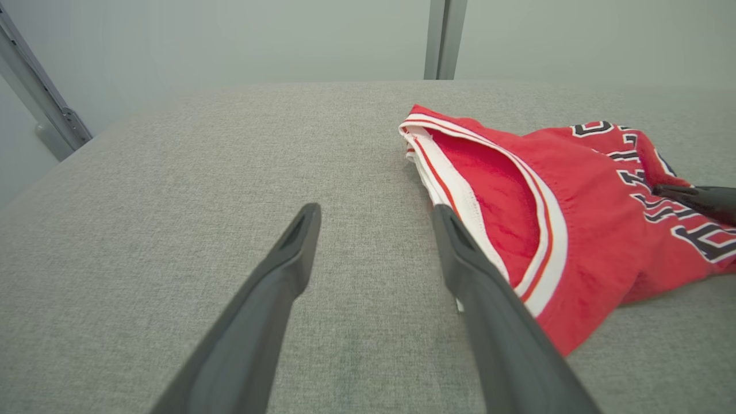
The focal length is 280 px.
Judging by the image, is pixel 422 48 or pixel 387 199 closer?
pixel 387 199

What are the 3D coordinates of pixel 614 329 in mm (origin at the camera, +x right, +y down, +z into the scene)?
(136, 73, 149)

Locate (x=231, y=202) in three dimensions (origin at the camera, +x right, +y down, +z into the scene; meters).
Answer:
(-0.109, 0.004, 0.222)

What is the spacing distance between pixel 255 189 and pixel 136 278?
9.9cm

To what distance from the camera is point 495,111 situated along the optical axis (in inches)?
12.43

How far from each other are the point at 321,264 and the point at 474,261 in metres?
0.12

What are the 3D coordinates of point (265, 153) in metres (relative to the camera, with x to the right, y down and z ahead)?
(-0.098, -0.043, 0.267)

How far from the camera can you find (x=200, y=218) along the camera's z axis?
210mm

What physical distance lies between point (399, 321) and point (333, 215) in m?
0.09

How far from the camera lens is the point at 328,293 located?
6.62 inches

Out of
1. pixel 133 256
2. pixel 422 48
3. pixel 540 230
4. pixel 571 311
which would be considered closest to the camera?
pixel 571 311

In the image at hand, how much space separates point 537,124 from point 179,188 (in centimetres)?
34.9

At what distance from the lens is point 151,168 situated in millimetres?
260

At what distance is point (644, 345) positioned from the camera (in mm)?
143

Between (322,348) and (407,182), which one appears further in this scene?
(407,182)

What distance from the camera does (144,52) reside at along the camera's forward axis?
0.64 m

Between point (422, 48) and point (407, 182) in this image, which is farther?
point (422, 48)

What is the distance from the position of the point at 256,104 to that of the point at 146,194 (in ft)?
0.57

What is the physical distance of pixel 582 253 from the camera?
0.521 feet

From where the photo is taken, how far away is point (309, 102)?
353mm

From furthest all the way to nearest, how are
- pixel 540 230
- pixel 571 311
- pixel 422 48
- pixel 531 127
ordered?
pixel 422 48 > pixel 531 127 > pixel 540 230 > pixel 571 311

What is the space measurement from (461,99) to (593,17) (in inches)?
21.54

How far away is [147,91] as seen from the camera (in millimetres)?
700
